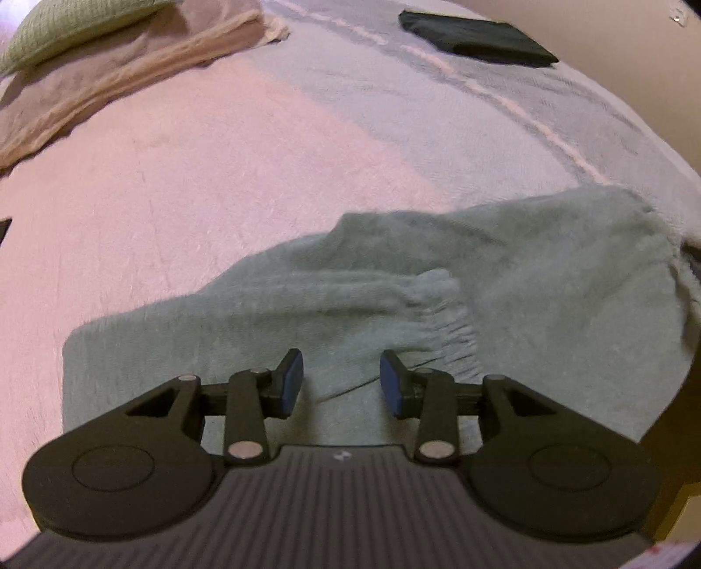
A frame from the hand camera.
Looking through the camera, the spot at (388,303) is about 18.8 cm away.
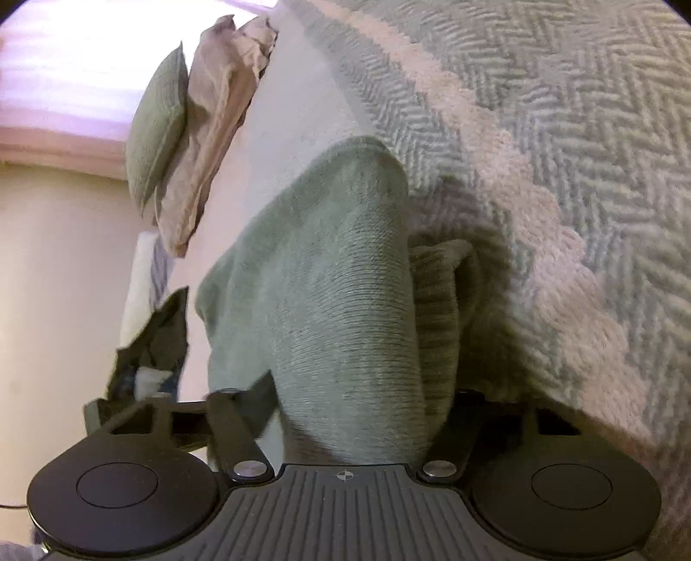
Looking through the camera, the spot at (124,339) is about 126.7 cm away.
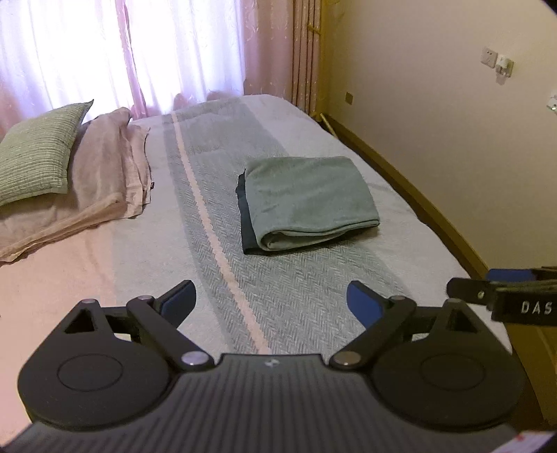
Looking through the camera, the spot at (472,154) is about 101.0 cm away.
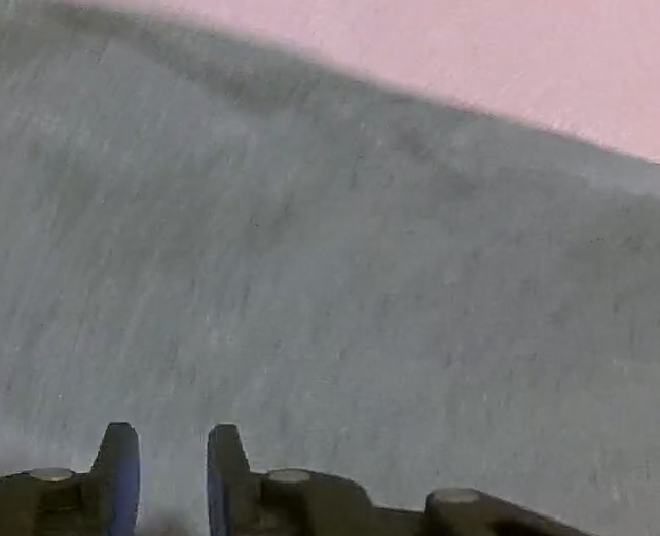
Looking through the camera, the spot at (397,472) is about 22.3 cm away.
